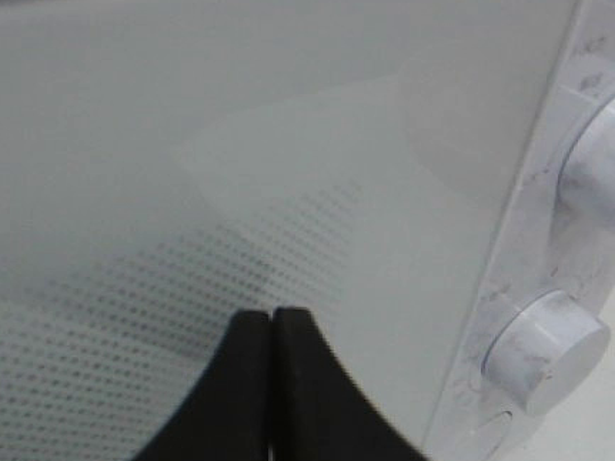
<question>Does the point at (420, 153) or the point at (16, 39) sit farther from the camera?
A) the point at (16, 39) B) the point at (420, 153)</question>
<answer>B) the point at (420, 153)</answer>
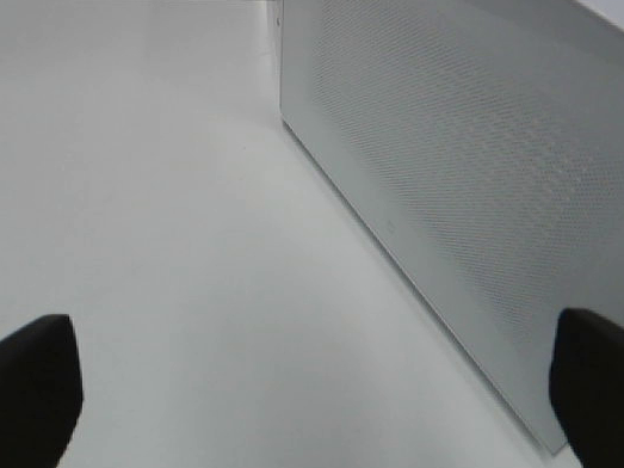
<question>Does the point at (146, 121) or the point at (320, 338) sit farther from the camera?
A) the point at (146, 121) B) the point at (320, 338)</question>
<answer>A) the point at (146, 121)</answer>
